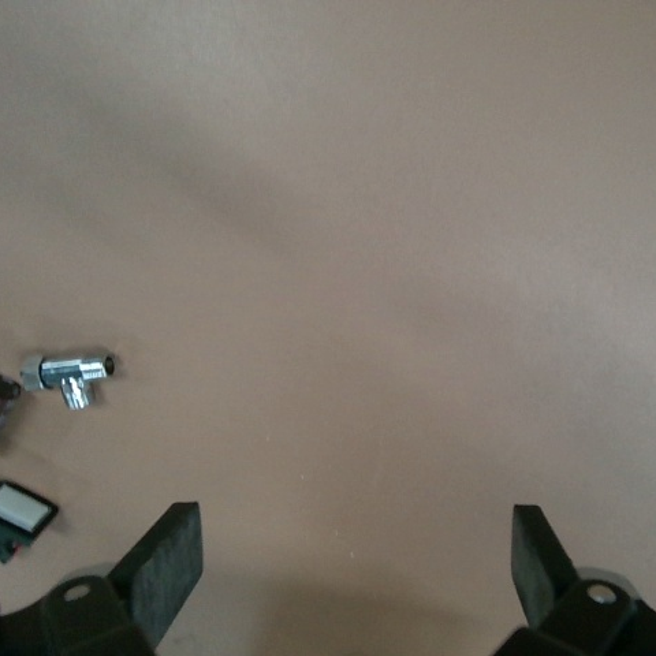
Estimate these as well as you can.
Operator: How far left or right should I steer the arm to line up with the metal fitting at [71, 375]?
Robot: Left 21.5 centimetres.
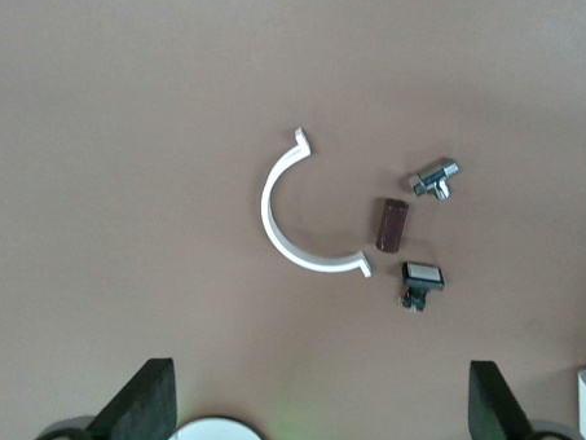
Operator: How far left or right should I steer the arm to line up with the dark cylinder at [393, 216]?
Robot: Right 5.7 centimetres.
